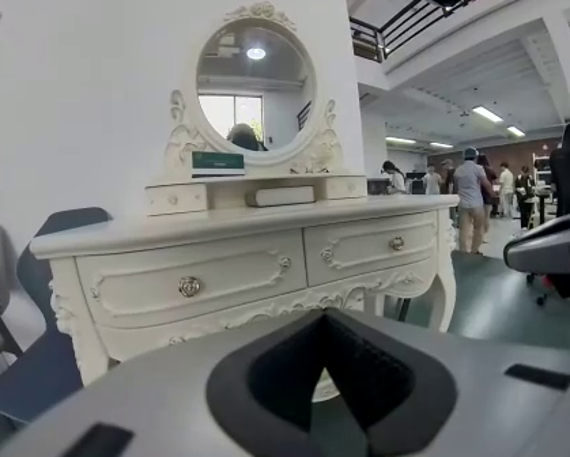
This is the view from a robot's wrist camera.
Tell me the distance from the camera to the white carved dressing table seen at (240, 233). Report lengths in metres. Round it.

About 0.30 metres.

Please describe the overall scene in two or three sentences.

An ornate, cream-white dressing table with an oval mirror stands against a pale wall, with a dark chair to its left. Several people are standing in a large, brightly lit indoor space in the background at the right. Part of a grey and black device is visible in the foreground.

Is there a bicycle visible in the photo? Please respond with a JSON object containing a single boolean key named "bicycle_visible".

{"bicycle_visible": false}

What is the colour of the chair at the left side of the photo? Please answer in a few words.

Dark blue-grey

